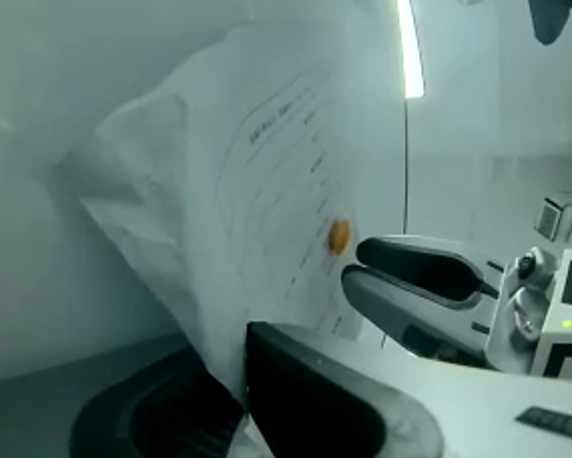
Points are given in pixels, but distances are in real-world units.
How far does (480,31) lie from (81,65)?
2.054 meters

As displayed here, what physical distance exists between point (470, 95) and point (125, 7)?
217.3 cm

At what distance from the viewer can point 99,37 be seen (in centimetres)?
6.6

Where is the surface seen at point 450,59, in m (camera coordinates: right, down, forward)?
(1.032, -0.982, 1.576)

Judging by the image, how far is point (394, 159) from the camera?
1.899 feet

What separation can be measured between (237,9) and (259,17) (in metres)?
0.019

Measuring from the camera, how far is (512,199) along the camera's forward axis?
209.0 cm

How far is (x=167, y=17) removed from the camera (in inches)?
3.31

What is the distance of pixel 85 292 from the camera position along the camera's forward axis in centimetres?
7.9

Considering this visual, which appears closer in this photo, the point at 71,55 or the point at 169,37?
the point at 71,55

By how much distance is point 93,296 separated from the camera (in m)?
0.081

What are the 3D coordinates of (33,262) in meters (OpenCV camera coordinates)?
(-0.065, 0.011, 0.064)

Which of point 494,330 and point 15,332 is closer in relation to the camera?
point 15,332

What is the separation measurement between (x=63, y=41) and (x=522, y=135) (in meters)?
2.406

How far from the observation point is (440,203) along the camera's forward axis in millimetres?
2376

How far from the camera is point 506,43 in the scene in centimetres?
136.3

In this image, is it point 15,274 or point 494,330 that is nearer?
point 15,274
